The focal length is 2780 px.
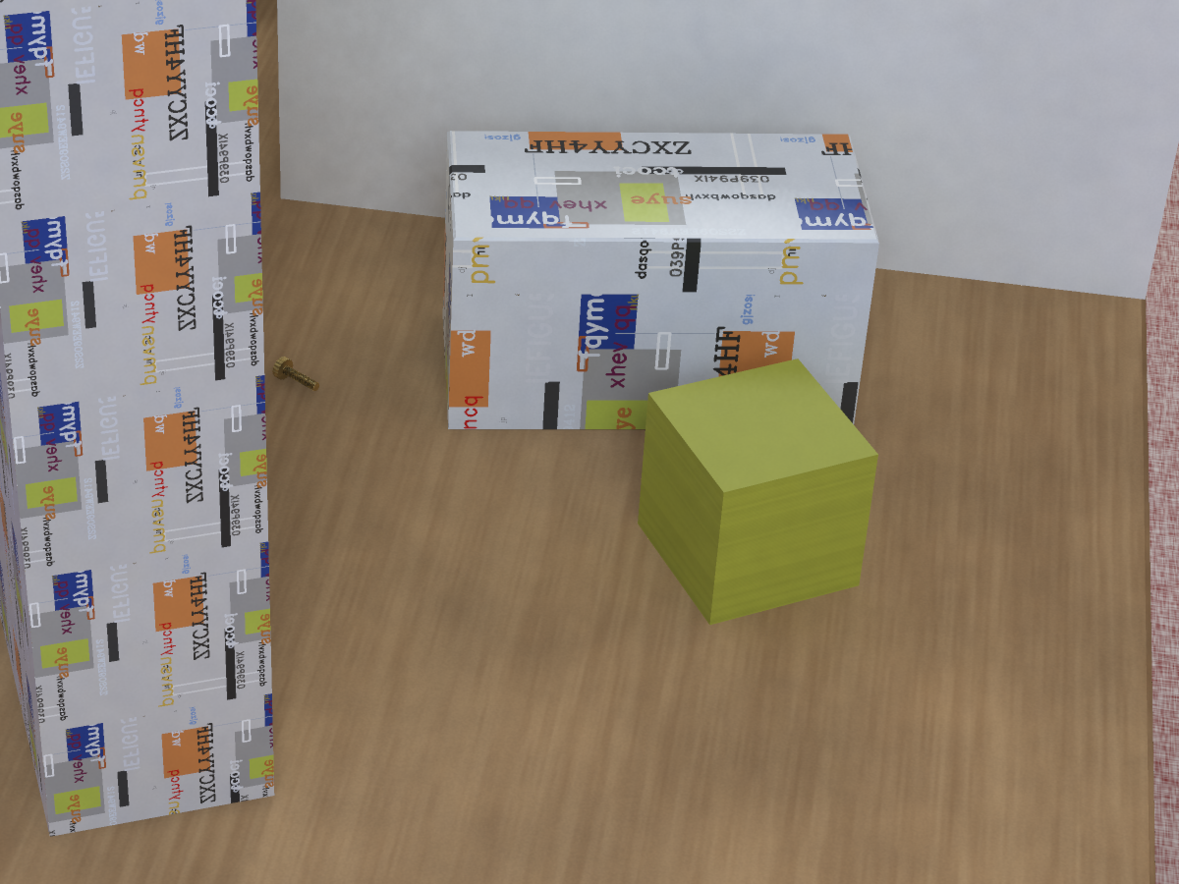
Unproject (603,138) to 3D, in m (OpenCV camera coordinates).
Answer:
(0.004, -0.096, 0.873)

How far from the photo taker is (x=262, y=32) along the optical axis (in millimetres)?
1058

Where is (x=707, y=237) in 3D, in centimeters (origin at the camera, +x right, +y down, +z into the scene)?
(3.5, -6.1, 83.1)

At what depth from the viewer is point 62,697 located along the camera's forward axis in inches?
27.31

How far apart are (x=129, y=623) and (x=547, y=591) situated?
0.16 metres

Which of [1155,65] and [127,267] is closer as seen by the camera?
[127,267]

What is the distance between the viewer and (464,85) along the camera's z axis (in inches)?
36.63

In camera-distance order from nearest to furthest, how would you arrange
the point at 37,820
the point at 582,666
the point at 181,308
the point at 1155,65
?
the point at 181,308 < the point at 37,820 < the point at 582,666 < the point at 1155,65

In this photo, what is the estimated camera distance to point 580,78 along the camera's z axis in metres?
0.92

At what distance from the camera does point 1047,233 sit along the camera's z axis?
935 mm

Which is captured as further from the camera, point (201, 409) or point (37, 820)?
point (37, 820)

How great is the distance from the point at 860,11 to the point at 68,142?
0.36 m

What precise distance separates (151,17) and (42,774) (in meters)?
0.22

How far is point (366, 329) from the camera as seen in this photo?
908 millimetres

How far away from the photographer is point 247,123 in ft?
2.00

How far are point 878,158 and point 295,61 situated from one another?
198mm

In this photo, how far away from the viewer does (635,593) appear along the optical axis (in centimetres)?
81.1
